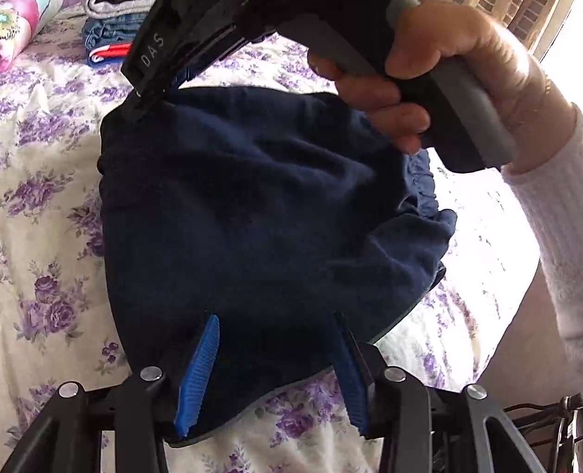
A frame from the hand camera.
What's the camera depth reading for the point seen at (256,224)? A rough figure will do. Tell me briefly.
16 cm, roughly.

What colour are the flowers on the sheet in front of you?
The flowers on the sheet are purple.

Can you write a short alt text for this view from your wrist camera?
A person's hand holds a black gripper device over a dark navy garment lying on a floral bedsheet.

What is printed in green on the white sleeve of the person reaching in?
Nothing; the sleeve looks plain.

